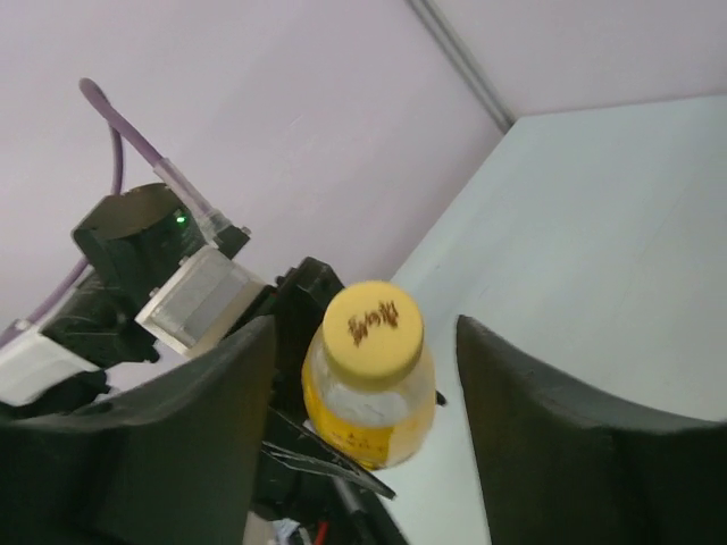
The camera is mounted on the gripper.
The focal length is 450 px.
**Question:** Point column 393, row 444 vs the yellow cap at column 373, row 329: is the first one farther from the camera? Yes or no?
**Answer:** yes

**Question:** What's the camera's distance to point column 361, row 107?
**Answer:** 84.3 centimetres from the camera.

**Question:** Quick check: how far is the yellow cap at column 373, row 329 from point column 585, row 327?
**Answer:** About 46.1 centimetres, straight-line.

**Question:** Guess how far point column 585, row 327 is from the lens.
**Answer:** Looks like 51.8 centimetres.

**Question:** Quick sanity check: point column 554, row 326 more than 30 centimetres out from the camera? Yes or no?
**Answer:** yes

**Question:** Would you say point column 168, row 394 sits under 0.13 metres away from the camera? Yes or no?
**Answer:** yes

